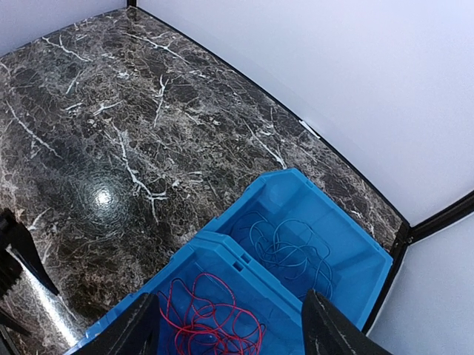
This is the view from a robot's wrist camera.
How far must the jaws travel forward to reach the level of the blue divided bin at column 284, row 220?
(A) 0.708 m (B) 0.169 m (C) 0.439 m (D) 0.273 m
(D) 0.273 m

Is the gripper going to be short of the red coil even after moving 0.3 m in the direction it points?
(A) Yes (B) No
(B) No

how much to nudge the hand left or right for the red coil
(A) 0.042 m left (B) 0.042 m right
(A) 0.042 m left

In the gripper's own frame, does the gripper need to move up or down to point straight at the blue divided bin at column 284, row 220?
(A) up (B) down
(B) down

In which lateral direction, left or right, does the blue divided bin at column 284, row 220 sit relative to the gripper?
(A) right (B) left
(A) right

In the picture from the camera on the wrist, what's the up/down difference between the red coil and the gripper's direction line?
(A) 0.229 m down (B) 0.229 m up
(A) 0.229 m down

